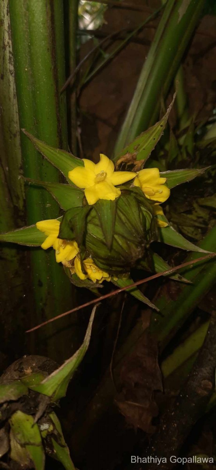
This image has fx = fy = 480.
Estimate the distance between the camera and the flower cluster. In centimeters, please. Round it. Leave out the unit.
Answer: 22
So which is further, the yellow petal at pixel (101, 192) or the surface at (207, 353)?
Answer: surface at (207, 353)
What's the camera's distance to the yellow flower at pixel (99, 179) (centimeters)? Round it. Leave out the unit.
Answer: 22
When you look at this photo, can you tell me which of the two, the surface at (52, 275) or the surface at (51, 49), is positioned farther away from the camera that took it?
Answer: surface at (52, 275)
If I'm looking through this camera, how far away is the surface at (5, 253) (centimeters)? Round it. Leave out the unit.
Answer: 31
